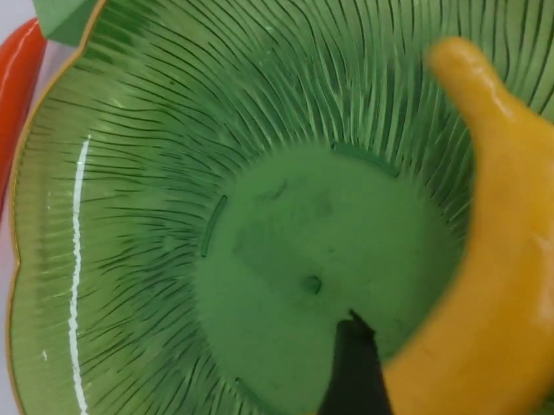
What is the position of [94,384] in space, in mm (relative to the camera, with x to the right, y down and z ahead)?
(-76, 74, 246)

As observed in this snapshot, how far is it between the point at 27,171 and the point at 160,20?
3.32 inches

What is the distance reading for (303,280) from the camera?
0.22 meters

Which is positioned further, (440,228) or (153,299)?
(153,299)

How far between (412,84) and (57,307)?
169mm

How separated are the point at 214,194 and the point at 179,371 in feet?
0.25

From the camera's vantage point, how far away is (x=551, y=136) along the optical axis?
135mm

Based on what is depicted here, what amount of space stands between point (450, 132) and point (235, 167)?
0.09 metres

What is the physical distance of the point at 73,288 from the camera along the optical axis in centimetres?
25.2

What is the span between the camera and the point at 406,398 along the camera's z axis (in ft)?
0.45

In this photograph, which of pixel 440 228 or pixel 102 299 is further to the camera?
pixel 102 299

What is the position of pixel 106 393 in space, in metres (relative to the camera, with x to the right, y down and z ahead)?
(-0.071, 0.077, 0.246)

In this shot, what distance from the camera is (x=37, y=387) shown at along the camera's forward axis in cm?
23.8

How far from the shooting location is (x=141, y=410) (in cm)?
24.6

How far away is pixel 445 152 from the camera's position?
0.614 ft

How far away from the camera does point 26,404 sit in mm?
235

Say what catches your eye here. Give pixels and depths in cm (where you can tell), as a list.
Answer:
- yellow banana (530, 234)
- green ribbed plate (142, 169): 25.8 cm
